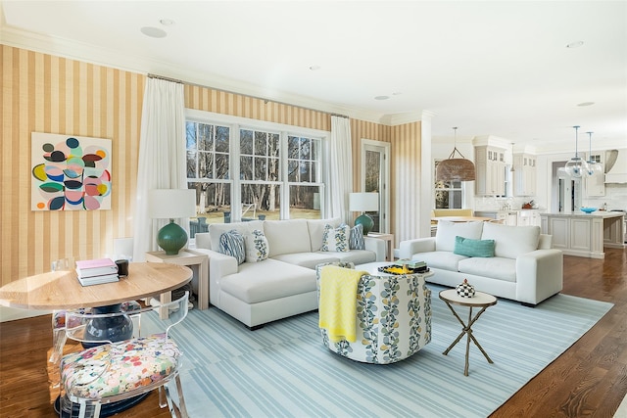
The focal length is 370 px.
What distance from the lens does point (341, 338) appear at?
2.69 m

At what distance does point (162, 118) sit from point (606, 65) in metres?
5.22

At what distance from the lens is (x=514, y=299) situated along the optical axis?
4164 millimetres

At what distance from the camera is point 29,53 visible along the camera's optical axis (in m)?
3.61

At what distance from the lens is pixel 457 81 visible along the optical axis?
4.93m

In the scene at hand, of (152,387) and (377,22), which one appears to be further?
(377,22)

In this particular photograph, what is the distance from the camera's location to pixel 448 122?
7684mm

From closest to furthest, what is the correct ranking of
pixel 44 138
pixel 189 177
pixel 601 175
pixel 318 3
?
pixel 318 3, pixel 44 138, pixel 189 177, pixel 601 175

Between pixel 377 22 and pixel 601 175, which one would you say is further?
pixel 601 175

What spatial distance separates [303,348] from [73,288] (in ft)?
5.63

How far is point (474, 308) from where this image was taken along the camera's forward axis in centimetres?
396

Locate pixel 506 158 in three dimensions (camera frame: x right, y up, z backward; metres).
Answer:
(5.44, 1.44, -10.39)

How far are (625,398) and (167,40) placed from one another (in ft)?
15.3

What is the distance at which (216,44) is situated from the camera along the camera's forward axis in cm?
375

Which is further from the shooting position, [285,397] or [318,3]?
[318,3]

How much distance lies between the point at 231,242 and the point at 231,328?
1049 mm

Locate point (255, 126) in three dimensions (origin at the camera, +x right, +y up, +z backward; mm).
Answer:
(-847, 1196, -5340)

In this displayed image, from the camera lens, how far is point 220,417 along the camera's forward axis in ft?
6.82

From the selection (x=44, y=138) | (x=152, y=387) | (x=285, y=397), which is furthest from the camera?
(x=44, y=138)

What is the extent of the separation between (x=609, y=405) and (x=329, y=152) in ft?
15.8

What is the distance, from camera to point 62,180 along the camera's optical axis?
380 centimetres

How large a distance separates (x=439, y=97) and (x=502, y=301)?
10.5 feet

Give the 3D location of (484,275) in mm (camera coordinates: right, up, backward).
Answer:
(2066, -805, -4441)
